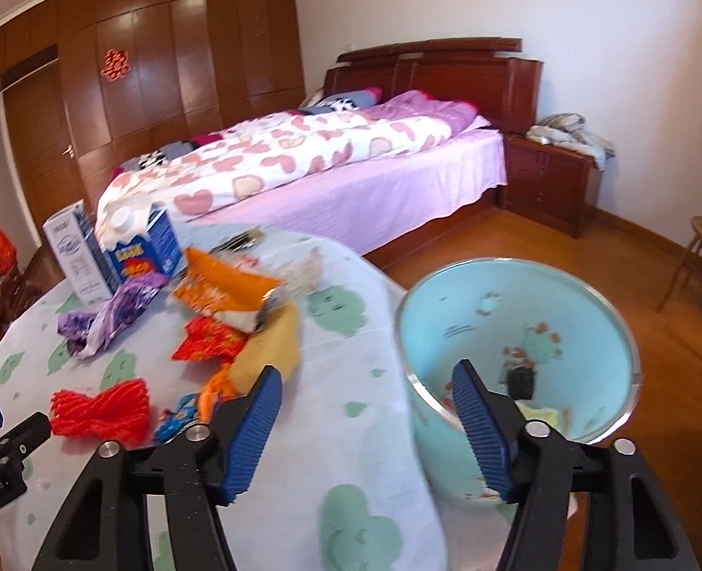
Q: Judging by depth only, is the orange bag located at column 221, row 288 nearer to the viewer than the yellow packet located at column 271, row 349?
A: nope
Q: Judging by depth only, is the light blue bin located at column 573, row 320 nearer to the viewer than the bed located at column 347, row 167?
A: yep
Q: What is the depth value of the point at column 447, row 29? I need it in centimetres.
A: approximately 172.6 cm
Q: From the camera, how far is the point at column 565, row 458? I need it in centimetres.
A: approximately 5.7 cm
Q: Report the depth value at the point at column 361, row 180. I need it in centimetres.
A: approximately 111.0 cm
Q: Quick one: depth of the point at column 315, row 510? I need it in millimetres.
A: approximately 134 mm
